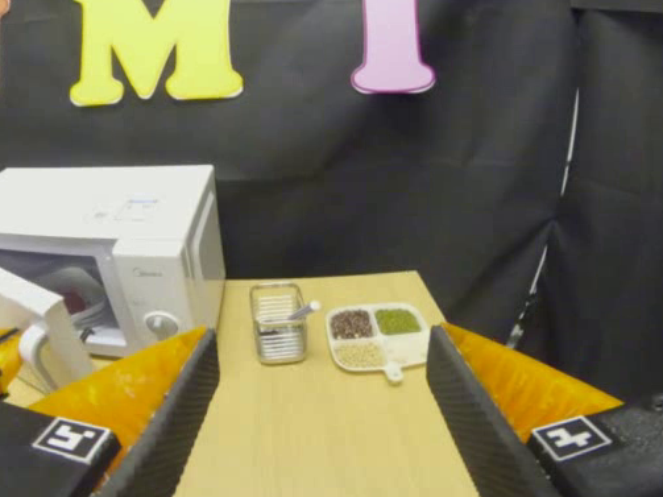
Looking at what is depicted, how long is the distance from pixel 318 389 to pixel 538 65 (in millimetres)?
799

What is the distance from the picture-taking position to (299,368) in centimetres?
60.9

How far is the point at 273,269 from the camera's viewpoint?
0.909m

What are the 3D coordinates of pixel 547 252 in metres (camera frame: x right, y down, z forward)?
(0.540, 0.034, 0.963)

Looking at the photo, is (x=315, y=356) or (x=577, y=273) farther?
(x=577, y=273)

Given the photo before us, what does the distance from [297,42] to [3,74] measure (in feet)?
1.960

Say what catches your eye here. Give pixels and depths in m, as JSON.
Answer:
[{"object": "microwave", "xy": [106, 220], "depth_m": 0.483}]

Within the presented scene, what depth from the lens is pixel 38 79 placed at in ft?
1.968

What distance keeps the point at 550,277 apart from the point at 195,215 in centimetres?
85.9

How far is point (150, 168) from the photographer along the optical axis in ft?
2.289

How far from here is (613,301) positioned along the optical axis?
76.3cm

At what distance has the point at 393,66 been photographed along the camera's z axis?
707mm

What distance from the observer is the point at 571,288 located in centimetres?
89.4

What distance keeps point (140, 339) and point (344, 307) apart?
0.346 metres

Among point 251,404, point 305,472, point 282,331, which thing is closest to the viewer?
point 305,472

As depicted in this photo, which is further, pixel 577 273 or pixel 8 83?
pixel 577 273

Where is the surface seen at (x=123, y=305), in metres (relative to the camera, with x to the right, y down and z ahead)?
(-0.259, 0.092, 0.485)

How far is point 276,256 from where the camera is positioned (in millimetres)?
893
